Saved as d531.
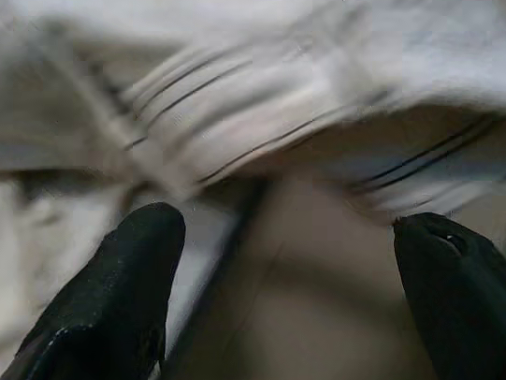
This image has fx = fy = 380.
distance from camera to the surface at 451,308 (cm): 7
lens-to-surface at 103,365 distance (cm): 6
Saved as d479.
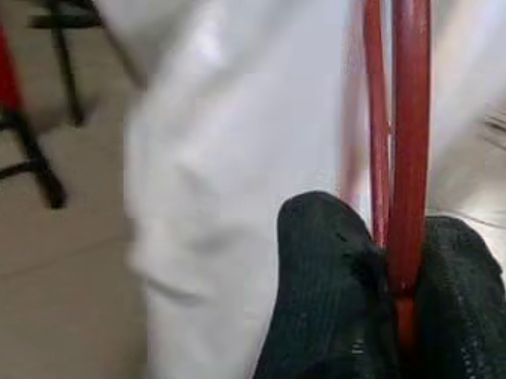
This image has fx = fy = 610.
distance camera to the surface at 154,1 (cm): 48
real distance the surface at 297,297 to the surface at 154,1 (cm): 44
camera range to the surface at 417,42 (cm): 7
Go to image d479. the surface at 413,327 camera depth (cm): 8
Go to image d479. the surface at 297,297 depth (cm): 7
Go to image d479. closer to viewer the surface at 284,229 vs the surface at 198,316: surface at 284,229
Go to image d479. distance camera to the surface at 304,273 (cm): 7
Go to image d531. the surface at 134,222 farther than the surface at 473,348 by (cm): 2
